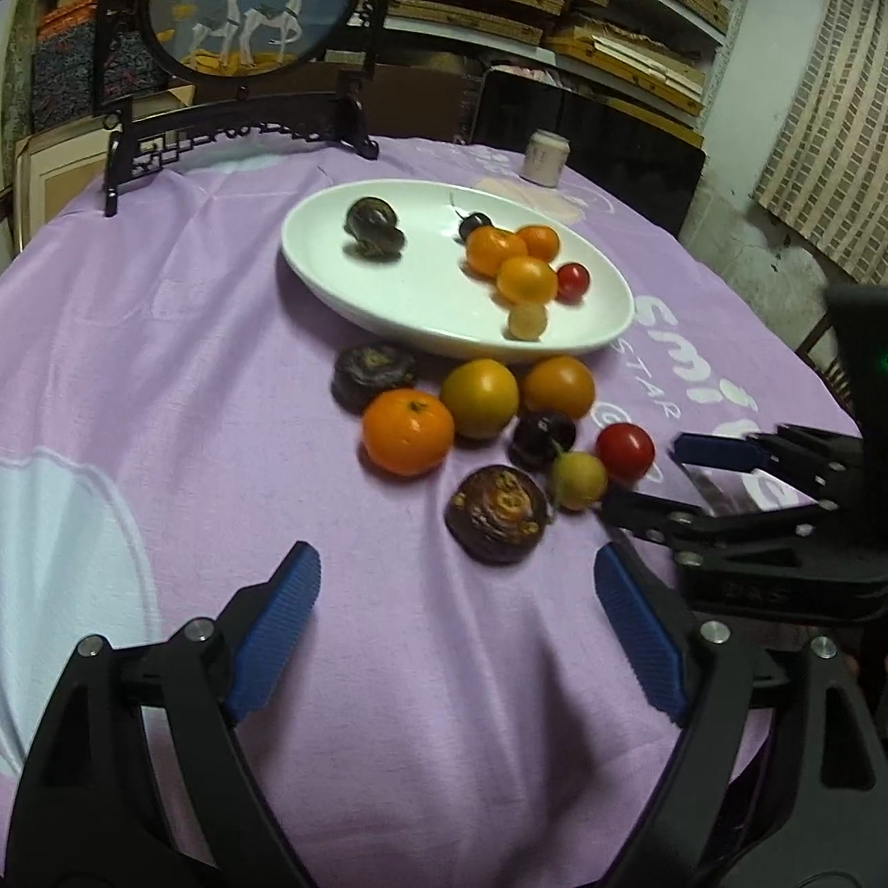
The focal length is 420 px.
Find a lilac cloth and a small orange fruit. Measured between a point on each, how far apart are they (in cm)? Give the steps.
Lilac cloth: at (134, 405), depth ≈ 15.5 cm
Small orange fruit: at (408, 433), depth ≈ 15.9 cm
Offset across the image ≈ 13.4 cm
Depth offset = 15.9 - 15.5 = 0.4 cm
Total distance = sqrt(offset across the image^2 + depth offset^2) = sqrt(13.4^2 + 0.4^2) = 13.4 cm
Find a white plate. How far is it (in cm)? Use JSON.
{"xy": [419, 300], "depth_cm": 25.6}
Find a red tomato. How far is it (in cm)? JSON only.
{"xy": [624, 445], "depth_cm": 18.3}
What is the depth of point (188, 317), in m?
0.204
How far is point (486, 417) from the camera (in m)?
0.181
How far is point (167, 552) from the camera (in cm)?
12.3
